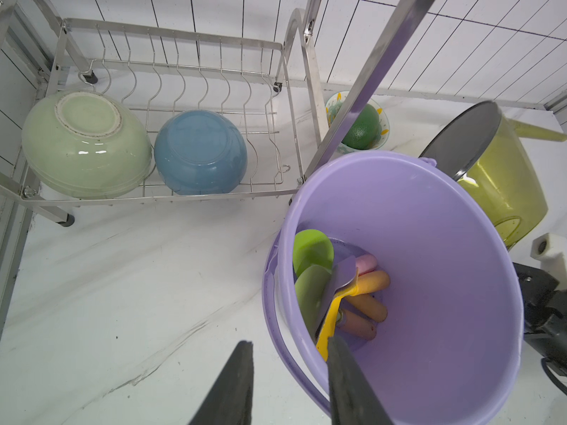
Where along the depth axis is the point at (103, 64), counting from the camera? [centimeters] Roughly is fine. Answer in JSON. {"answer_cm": 38}
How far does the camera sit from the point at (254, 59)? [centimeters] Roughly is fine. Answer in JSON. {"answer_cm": 42}
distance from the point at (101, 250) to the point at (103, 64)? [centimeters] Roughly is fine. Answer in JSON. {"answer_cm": 28}
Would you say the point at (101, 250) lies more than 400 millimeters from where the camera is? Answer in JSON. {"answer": false}
